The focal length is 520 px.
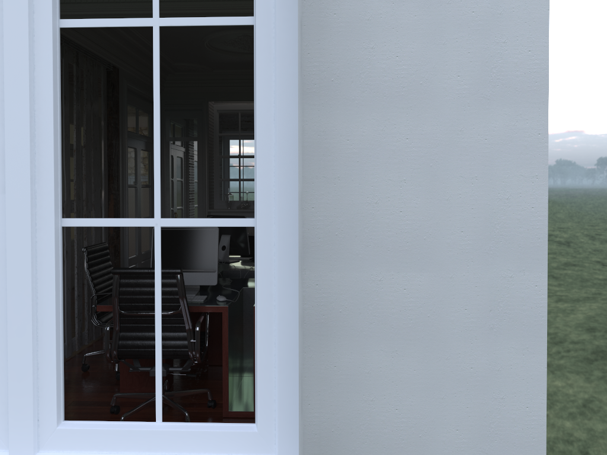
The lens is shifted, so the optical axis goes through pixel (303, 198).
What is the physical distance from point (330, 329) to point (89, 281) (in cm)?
324

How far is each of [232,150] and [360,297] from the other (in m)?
6.07

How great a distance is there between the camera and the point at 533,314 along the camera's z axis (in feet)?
4.93

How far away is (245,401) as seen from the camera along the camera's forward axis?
3568 millimetres

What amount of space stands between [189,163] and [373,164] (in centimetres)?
739

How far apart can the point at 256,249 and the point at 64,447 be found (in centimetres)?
76

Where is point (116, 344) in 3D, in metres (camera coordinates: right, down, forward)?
(-1.16, 0.90, 3.24)

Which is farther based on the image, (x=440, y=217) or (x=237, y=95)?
(x=237, y=95)

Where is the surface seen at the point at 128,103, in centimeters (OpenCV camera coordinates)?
(-201, -109, 604)

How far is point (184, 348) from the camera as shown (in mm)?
3251

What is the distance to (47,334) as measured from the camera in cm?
144

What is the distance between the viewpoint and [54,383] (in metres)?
1.44

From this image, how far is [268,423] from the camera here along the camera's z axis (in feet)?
4.65

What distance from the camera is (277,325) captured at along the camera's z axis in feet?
4.58

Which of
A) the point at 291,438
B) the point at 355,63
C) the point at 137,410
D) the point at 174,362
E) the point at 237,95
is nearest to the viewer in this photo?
the point at 291,438

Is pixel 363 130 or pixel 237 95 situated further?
pixel 237 95

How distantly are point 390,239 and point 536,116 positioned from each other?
0.54 m

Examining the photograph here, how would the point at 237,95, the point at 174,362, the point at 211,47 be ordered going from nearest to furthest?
the point at 174,362 < the point at 211,47 < the point at 237,95

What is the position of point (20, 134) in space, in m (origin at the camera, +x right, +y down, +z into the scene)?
(-0.76, -0.17, 1.41)

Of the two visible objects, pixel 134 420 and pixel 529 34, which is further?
pixel 134 420

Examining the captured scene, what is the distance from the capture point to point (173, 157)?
785 centimetres

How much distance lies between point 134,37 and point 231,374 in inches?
137

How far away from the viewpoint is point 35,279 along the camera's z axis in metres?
1.43
